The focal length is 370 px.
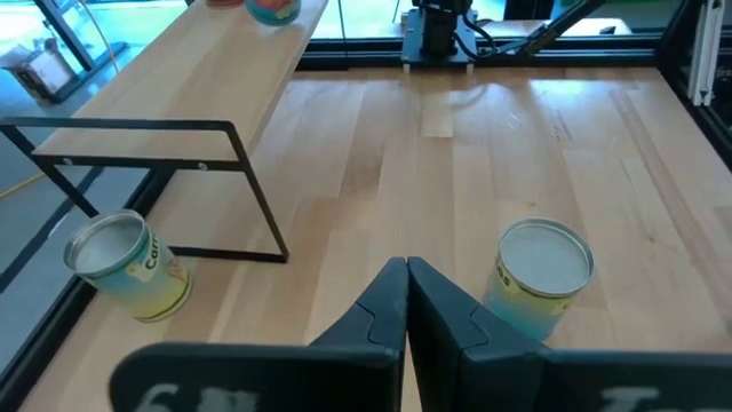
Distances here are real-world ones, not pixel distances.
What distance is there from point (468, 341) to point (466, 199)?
39.8 centimetres

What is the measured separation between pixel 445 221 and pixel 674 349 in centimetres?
23.3

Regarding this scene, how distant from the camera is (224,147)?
0.306 meters

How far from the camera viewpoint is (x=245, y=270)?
403mm

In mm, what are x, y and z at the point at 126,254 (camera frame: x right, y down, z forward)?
(-203, 38, 307)

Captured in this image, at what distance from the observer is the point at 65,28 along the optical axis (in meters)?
2.381

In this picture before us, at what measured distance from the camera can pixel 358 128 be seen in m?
0.547

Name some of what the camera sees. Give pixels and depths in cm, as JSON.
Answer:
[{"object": "yellowish can", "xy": [120, 266], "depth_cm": 30.6}]

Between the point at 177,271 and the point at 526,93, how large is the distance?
0.542 meters

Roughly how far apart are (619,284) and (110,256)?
1.550 ft

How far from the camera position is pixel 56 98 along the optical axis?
232.9 centimetres

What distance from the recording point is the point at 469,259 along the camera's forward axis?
0.390 m

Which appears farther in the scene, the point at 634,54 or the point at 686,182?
the point at 634,54

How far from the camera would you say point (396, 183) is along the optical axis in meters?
0.470

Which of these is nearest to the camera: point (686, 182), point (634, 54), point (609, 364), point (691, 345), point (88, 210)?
point (609, 364)

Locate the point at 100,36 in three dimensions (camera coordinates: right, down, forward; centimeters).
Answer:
(-204.6, -132.0, 278.5)

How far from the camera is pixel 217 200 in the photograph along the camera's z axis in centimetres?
47.4

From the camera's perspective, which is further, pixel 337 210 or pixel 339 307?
pixel 337 210
